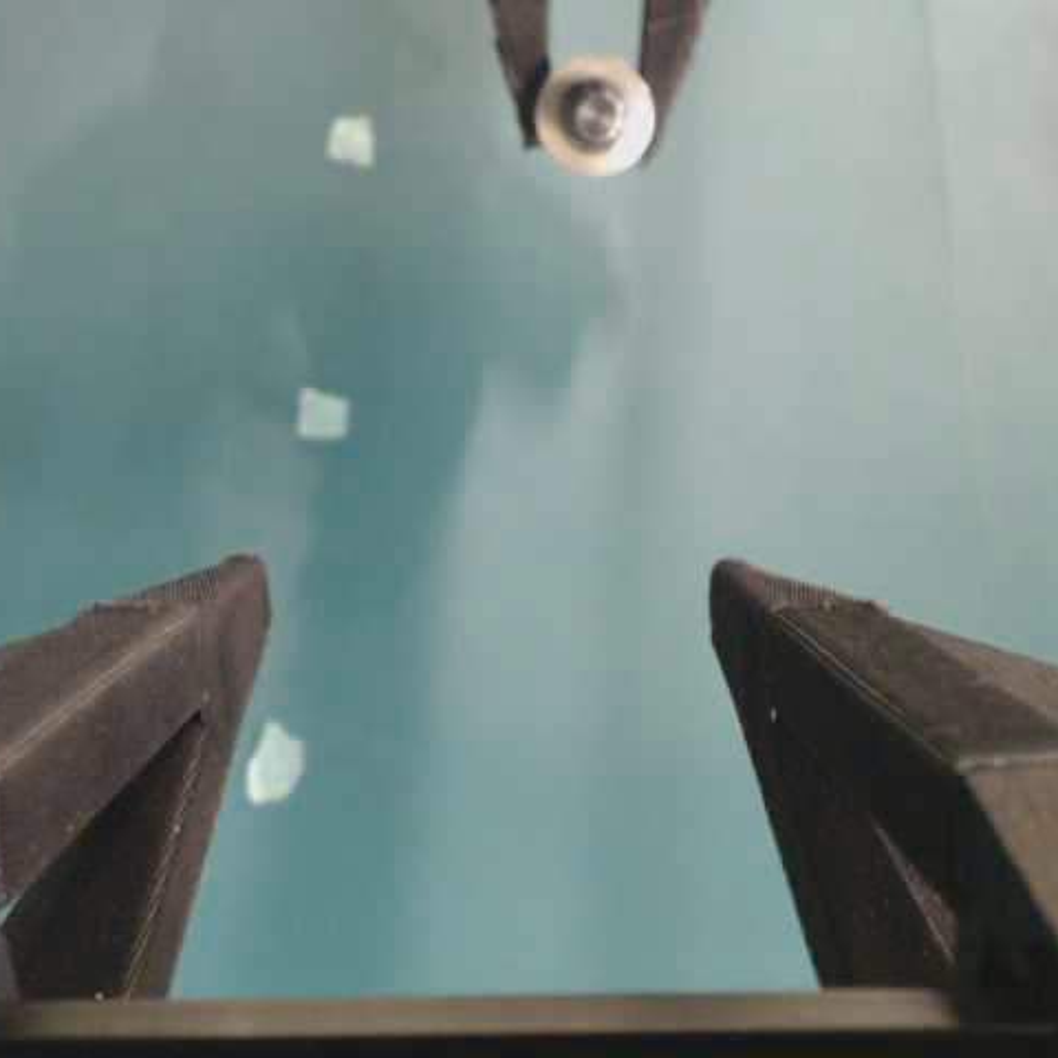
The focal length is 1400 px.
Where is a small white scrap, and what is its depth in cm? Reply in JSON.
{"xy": [278, 759], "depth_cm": 31.1}
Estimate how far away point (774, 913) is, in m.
0.323
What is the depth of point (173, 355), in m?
0.351
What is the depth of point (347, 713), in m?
0.319
